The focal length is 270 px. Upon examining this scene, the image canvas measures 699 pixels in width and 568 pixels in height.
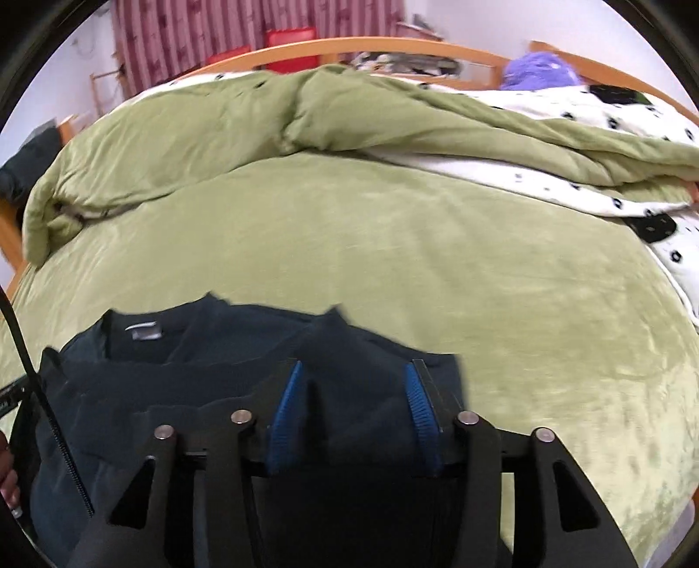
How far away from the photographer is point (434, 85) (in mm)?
414

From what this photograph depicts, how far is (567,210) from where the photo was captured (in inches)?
12.51

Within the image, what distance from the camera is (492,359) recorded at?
18.2 cm

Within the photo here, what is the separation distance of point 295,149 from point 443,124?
274 millimetres

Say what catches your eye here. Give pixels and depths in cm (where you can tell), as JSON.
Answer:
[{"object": "white spotted cover", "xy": [612, 113]}, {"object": "sweater", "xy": [174, 375], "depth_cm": 17.0}, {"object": "cable", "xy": [61, 441]}]

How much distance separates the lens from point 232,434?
0.07 meters

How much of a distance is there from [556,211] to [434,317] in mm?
304

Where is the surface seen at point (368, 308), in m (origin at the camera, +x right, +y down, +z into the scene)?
(0.011, 0.009, 0.223)

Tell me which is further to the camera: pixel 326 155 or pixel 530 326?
pixel 326 155

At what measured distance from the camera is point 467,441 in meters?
0.07

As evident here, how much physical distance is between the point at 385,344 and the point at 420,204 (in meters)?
0.20

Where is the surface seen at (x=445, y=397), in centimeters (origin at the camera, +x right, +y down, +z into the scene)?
(3.3, 3.6, 8.9)

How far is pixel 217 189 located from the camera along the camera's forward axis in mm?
386

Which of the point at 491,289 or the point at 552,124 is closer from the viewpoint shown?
the point at 491,289

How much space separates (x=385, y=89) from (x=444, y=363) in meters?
0.48

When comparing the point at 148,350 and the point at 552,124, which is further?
the point at 552,124

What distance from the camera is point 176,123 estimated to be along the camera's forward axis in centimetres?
40.8

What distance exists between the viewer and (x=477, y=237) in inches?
10.68
